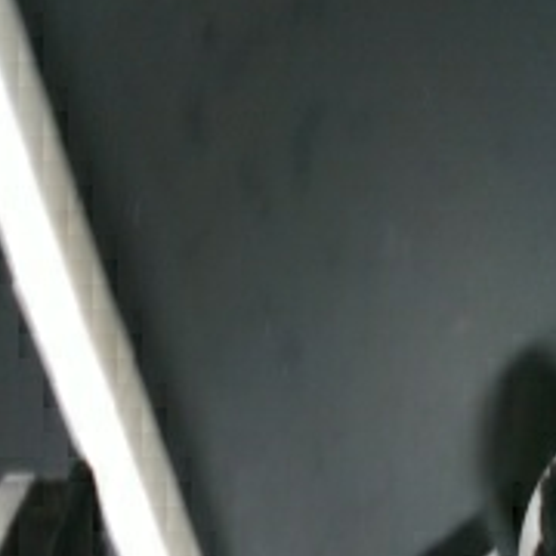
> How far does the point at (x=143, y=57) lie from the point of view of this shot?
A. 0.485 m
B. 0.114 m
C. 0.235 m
C
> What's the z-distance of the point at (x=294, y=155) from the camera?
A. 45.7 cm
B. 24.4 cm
B
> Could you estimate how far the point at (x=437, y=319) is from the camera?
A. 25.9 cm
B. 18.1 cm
A
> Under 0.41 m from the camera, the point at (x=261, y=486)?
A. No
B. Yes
B
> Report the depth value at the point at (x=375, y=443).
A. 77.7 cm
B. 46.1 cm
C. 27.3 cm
C
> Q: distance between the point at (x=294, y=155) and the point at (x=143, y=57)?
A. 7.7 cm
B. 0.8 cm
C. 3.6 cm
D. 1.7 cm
A
